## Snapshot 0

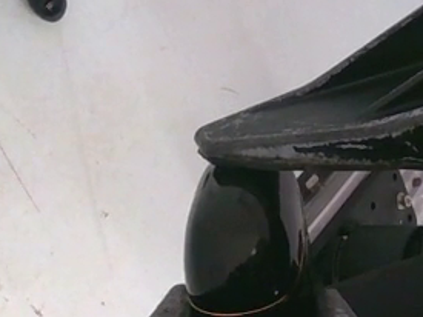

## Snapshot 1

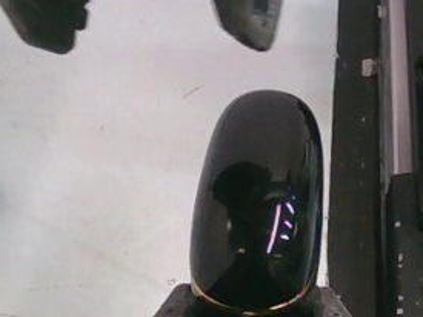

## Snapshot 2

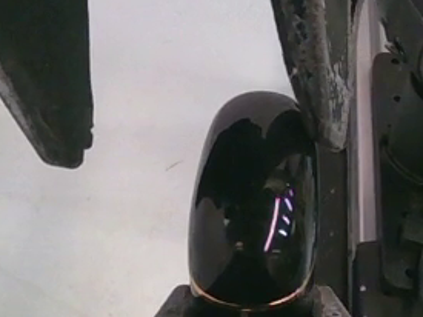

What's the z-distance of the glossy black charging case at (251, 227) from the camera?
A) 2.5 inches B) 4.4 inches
B
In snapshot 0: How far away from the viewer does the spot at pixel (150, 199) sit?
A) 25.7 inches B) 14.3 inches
B
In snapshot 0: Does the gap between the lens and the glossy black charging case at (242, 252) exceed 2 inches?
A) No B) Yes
B
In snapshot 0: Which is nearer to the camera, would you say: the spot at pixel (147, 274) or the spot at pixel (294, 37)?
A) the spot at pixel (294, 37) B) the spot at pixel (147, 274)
B
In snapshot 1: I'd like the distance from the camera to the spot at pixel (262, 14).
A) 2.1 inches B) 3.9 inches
B
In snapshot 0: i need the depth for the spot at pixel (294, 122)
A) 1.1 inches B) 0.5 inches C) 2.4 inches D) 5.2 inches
D
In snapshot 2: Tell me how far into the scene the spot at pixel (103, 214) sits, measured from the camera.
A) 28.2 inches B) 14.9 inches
B
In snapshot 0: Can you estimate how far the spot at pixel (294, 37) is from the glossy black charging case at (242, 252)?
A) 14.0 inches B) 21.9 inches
A
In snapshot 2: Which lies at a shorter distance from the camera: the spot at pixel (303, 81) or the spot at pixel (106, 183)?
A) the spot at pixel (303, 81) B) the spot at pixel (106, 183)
A
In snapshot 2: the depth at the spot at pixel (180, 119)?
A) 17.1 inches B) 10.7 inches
A
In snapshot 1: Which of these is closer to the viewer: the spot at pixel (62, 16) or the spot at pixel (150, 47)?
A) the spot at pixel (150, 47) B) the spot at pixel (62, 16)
B
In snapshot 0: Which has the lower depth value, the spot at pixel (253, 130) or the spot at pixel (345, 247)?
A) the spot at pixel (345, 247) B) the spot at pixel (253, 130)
B
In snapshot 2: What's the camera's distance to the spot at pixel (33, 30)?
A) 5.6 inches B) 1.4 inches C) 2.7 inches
A
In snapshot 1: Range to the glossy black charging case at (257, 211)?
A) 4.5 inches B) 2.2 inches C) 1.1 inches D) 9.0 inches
A
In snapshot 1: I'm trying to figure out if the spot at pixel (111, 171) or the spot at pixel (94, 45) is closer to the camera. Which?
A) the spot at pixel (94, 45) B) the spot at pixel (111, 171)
B
